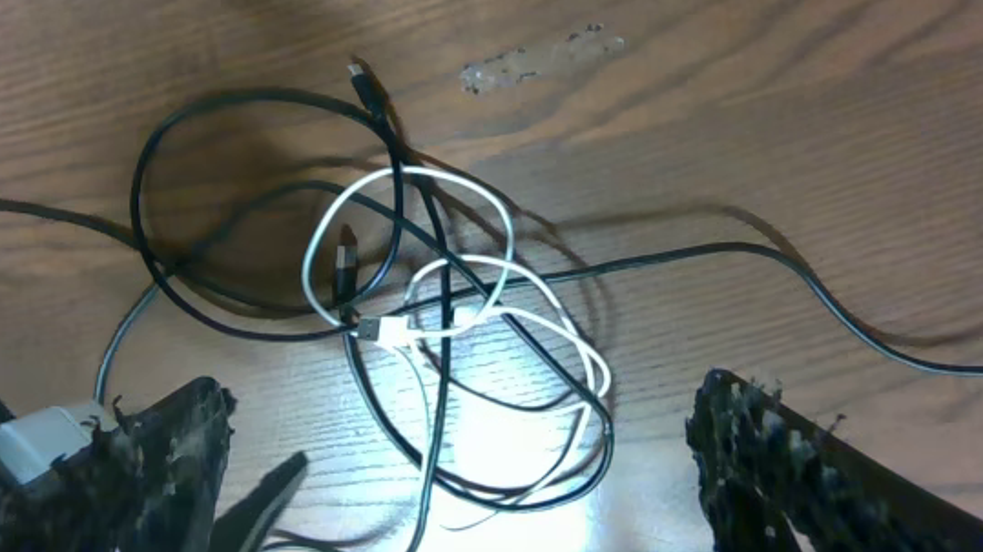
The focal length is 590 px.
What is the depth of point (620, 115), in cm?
29.3
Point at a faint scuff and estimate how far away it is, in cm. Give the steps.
Location: (553, 59)
Endpoints: (463, 86), (617, 36)
Size in the image = √((617 - 463)² + (86 - 36)²) = 162 px
Actual size ≈ 7.9 cm
Depth = focal length · actual size / size in the image = 590 · 7.9 / 162 = 28.8 cm
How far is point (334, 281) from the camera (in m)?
0.33
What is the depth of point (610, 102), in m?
0.29
